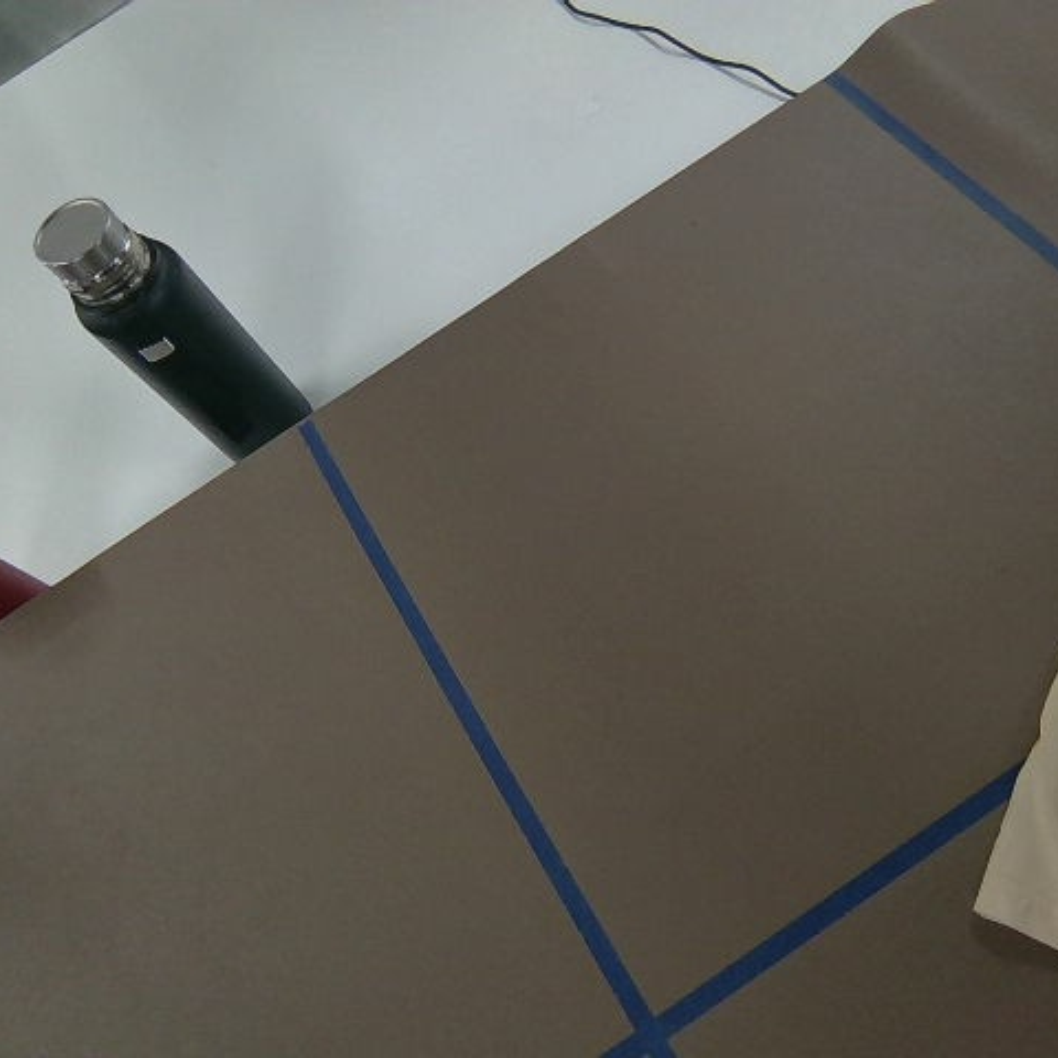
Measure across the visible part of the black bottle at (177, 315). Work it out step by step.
True size ≈ 6.7 cm
Edges: (128, 365), (206, 288)
Apparent size = √((206 − 128)² + (365 − 288)²) = 110 px
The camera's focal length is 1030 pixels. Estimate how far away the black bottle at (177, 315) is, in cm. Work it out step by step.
Distance = focal length × true size / apparent size = 1030 × 6.7 / 110 = 62.7 cm
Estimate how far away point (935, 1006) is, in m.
0.43
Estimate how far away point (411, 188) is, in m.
0.85
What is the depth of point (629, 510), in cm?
55.6
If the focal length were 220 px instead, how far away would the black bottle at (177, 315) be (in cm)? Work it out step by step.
Distance = focal length × true size / apparent size = 220 × 6.7 / 110 = 13.4 cm
